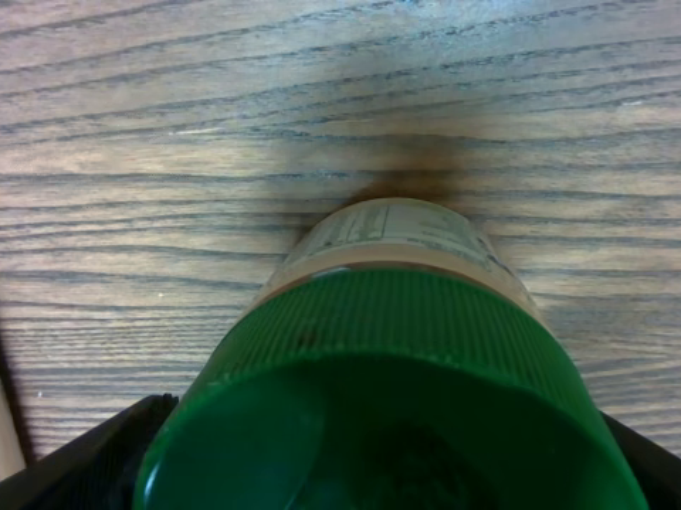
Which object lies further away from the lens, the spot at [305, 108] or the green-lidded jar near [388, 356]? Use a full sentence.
Between the green-lidded jar near [388, 356] and the spot at [305, 108], the one that lies farther from the camera is the spot at [305, 108].
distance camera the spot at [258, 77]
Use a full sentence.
The z-distance from the camera to the spot at [258, 77] is 4.8 inches.
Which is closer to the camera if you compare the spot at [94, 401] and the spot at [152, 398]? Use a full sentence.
When the spot at [94, 401] and the spot at [152, 398] are compared by distance to the camera, the closer is the spot at [152, 398].
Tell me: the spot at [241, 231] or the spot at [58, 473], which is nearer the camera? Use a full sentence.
When the spot at [241, 231] and the spot at [58, 473] are compared by distance to the camera, the closer is the spot at [58, 473].
